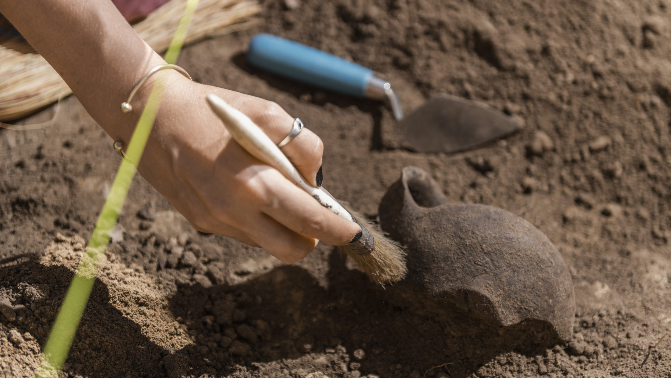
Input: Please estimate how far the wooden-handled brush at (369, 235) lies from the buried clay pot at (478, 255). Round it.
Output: Roughly 7cm.
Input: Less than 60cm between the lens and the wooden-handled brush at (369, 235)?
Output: Yes.
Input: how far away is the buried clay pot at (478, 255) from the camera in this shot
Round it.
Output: Roughly 38cm.
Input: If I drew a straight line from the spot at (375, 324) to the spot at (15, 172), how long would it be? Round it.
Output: Roughly 33cm.
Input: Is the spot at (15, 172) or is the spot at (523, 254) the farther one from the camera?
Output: The spot at (15, 172).
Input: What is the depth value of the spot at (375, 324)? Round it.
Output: Roughly 44cm.
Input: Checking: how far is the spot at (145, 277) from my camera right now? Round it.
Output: Roughly 44cm.
